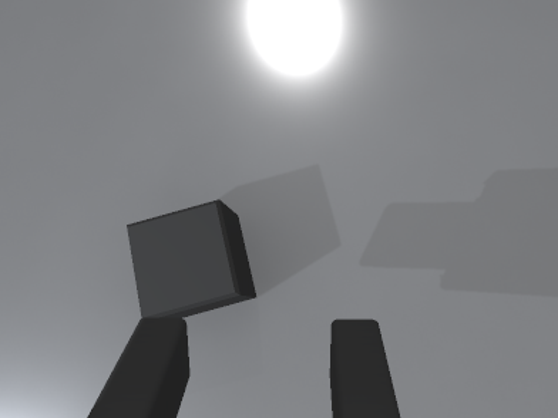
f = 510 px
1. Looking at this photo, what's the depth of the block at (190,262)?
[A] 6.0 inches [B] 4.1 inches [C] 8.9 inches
[A]
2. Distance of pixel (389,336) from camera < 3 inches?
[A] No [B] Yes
[A]
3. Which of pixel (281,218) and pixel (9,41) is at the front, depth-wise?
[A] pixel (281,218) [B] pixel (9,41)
[A]
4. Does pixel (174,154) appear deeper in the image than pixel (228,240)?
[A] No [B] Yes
[B]
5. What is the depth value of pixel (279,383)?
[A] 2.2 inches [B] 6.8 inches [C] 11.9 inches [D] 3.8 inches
[B]
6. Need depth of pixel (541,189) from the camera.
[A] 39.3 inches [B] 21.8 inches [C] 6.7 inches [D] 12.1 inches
[C]
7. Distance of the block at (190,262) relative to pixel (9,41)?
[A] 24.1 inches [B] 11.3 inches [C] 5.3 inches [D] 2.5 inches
[C]
